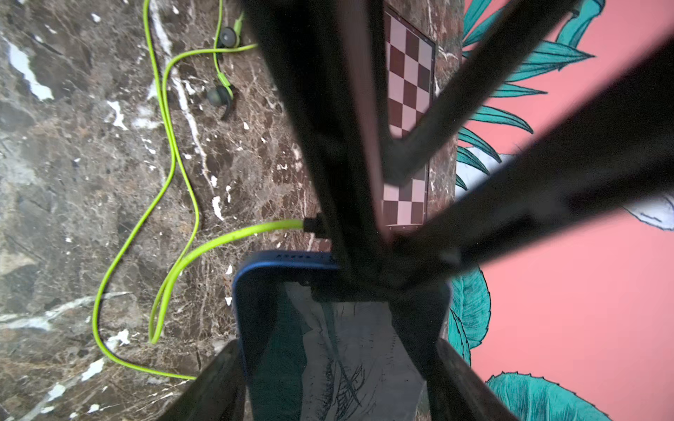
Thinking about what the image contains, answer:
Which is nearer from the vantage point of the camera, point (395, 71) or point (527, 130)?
point (395, 71)

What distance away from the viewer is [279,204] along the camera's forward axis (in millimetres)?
258

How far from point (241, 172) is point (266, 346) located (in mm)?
183

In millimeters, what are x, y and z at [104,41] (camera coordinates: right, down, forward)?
(-163, -117, 168)

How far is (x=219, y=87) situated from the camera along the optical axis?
0.672 feet

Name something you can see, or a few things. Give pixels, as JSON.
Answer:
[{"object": "blue-edged phone", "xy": [328, 346]}, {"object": "yellow-green earphone cord", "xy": [171, 175]}, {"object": "dark plug", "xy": [311, 224]}]

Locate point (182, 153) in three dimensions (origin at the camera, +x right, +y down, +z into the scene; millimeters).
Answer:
(-129, -50, 201)

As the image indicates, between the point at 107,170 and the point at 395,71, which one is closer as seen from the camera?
the point at 107,170

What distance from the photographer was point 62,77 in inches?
6.19

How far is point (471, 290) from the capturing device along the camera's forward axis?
0.517 meters

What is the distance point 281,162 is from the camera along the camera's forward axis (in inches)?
10.07

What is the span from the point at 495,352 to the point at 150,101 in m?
0.664

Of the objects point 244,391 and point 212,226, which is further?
point 212,226

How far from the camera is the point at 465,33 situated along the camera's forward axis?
1.622ft

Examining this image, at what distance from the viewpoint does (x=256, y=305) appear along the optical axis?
0.075 m

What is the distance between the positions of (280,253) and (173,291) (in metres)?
0.186

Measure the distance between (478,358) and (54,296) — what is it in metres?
0.661

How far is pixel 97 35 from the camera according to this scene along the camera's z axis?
0.166 m
